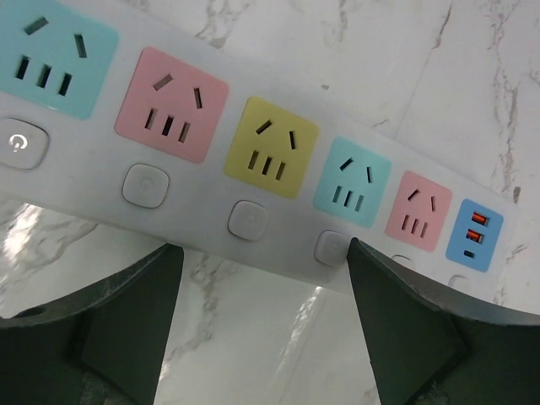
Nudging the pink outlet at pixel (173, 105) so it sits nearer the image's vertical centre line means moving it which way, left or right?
Right
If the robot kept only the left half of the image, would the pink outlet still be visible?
Yes
